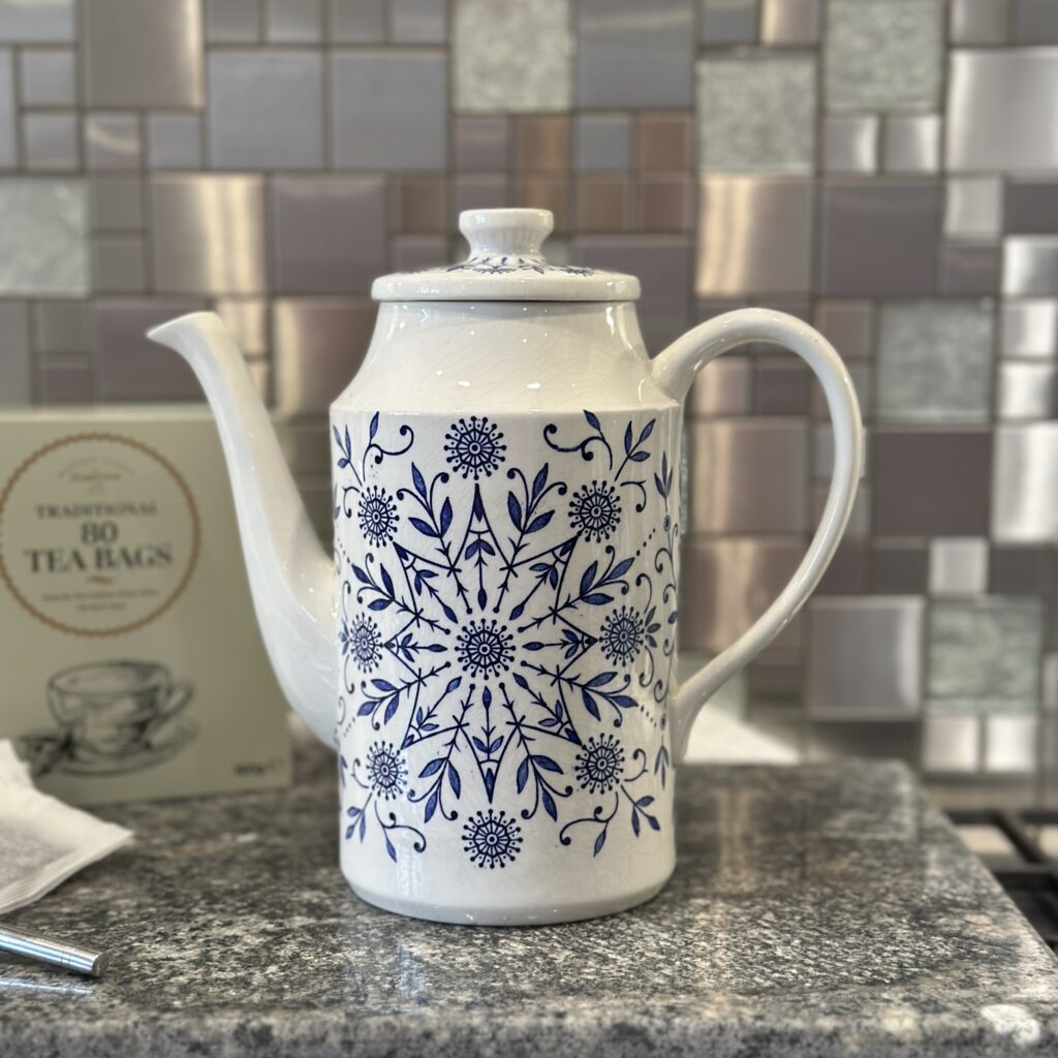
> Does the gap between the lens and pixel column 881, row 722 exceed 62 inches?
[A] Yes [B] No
B
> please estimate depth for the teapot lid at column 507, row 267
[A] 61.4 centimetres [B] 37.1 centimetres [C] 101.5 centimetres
A
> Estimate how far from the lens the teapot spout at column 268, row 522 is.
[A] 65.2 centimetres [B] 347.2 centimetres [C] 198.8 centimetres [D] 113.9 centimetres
A
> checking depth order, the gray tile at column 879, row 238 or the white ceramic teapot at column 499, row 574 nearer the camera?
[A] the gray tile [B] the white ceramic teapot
B
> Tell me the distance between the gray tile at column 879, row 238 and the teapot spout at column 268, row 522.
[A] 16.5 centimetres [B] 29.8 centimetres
B
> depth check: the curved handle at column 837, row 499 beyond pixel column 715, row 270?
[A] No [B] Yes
A
